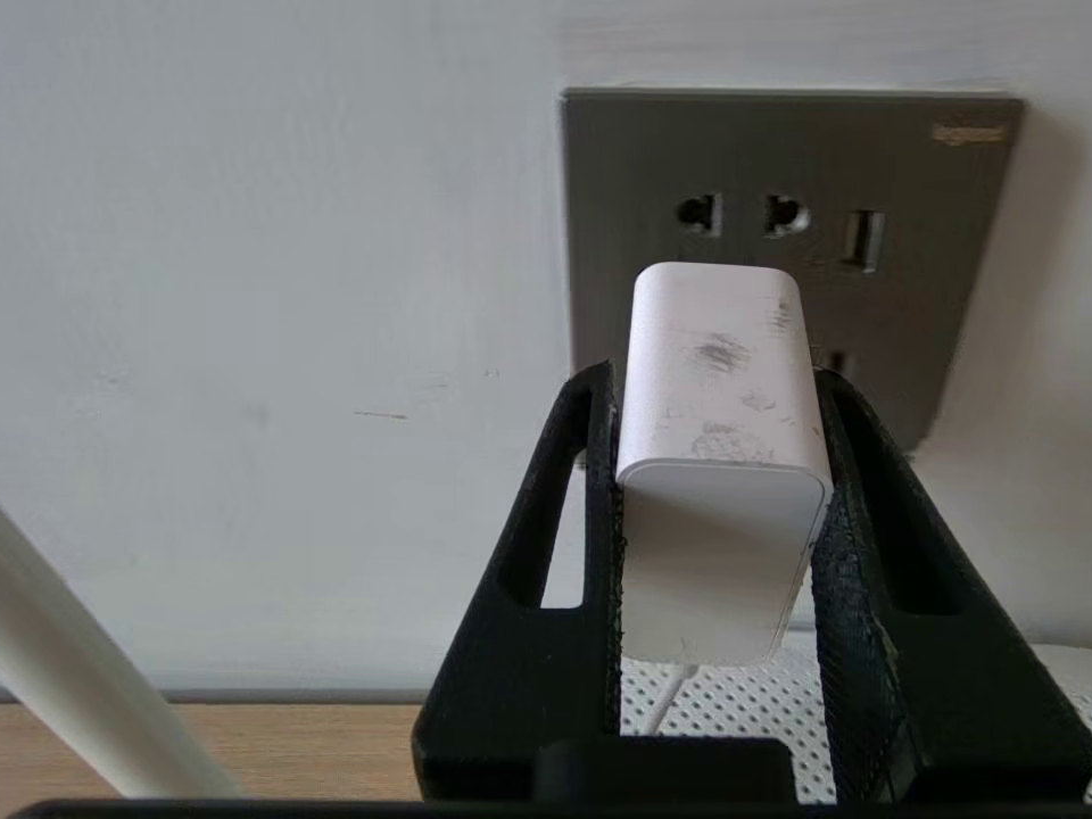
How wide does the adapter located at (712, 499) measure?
2.7 centimeters

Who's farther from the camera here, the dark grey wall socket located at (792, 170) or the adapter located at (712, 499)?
the dark grey wall socket

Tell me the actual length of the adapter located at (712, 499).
6.7 centimeters

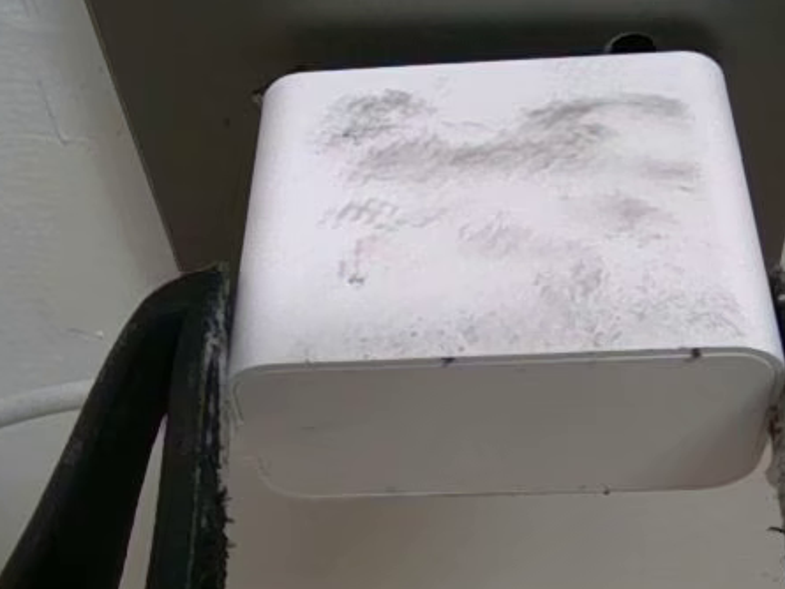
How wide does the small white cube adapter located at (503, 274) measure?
5.5 centimeters

